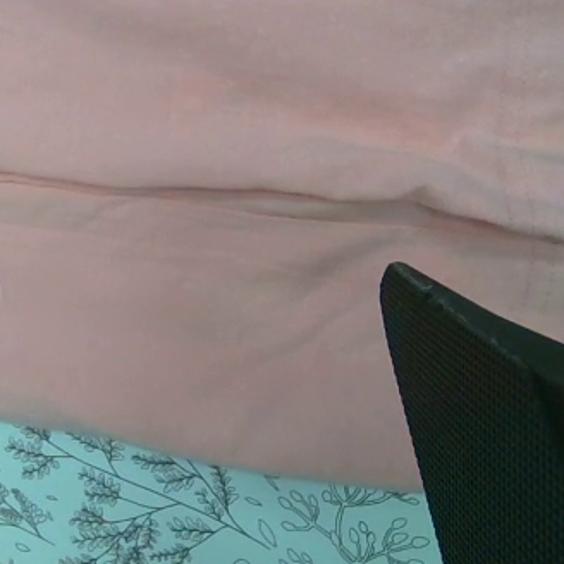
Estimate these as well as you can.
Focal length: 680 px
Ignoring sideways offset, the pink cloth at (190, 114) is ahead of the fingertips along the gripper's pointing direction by 4.3 in.
